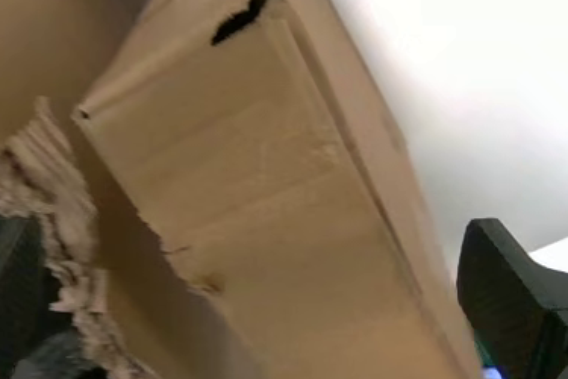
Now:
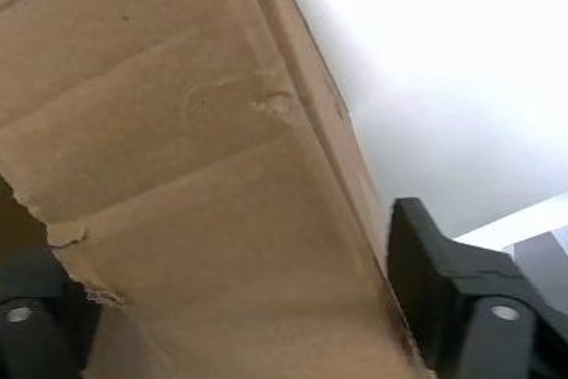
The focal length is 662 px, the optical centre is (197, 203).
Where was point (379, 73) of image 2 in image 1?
[439, 104]
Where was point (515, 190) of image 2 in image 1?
out of view
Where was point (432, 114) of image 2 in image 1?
[491, 141]
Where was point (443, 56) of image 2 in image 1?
[498, 88]
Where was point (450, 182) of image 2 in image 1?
[511, 204]
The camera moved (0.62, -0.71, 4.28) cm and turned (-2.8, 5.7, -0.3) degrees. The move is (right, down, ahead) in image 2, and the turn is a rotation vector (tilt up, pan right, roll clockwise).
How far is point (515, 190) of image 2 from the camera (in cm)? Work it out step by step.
In image 1: out of view, so can't triangulate
Depth by eye ≈ 39.9 cm
